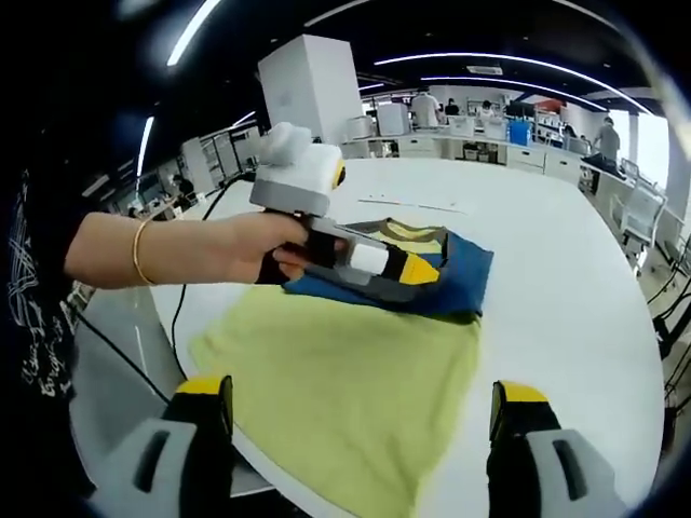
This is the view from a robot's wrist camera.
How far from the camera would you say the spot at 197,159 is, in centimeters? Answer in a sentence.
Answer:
It's roughly 417.8 centimetres from the lens.
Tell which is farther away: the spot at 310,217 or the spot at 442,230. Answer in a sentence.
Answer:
The spot at 442,230 is further away.
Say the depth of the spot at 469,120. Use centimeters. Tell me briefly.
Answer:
About 164.4 centimetres.
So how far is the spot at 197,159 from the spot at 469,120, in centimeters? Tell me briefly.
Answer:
Somewhere around 597.7 centimetres.
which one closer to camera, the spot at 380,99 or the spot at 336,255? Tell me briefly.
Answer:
The spot at 336,255.
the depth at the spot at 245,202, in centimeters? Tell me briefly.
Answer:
Roughly 92.3 centimetres.
